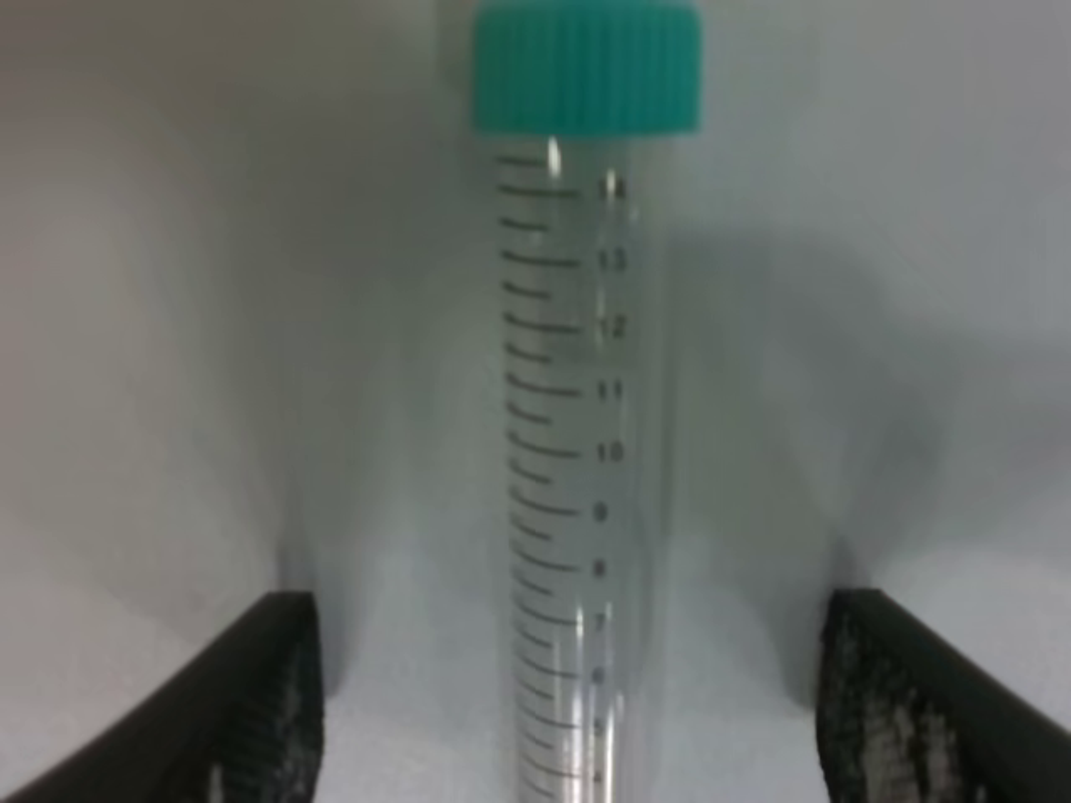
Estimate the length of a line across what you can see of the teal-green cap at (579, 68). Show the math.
Real size ≈ 2.3 cm
Endpoints: (474, 68), (700, 68)
Size in pixels = 700 - 474 = 226 px
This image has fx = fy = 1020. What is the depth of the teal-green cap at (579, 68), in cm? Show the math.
Distance = focal length · real size / size in pixels = 1020 · 2.3 / 226 = 10.4 cm
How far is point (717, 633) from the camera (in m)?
0.13
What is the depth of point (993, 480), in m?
0.12
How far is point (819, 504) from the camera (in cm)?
12.3
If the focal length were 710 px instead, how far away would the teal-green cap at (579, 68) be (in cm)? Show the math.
Distance = focal length · real size / size in pixels = 710 · 2.3 / 226 = 7.2 cm
